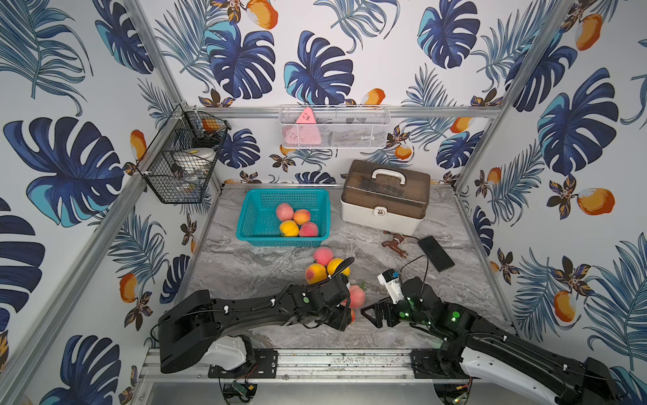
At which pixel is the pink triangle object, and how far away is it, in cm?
(305, 131), 90.9 cm
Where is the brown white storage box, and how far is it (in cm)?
(392, 197), 91.5 cm
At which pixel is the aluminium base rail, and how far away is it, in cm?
(262, 365), 75.5 cm
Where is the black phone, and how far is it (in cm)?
(439, 258), 98.2 cm
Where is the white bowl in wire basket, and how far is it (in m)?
(192, 159), 0.811 m
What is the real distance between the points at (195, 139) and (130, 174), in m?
0.334
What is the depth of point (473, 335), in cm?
53.9
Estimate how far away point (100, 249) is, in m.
0.570
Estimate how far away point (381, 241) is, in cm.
104.3
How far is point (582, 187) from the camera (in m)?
0.661
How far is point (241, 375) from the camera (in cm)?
67.2
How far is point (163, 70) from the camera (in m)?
0.821
